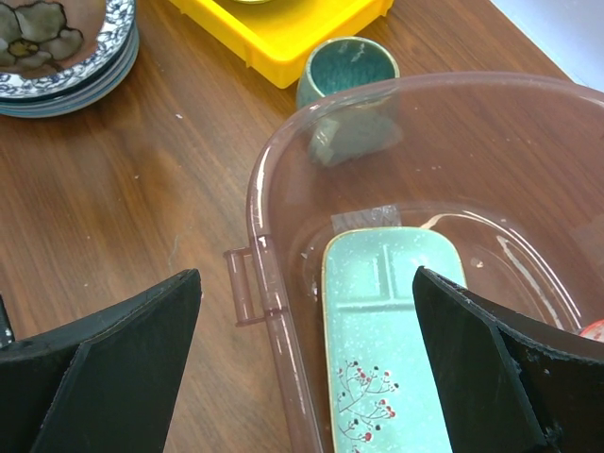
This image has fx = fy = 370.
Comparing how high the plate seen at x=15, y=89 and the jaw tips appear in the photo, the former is higher.
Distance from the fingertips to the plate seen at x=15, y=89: 42 centimeters.
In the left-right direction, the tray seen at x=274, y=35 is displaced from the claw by 5 centimeters to the left.
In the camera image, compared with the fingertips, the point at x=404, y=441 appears lower.
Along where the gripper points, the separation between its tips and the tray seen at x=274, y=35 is 42 centimeters.
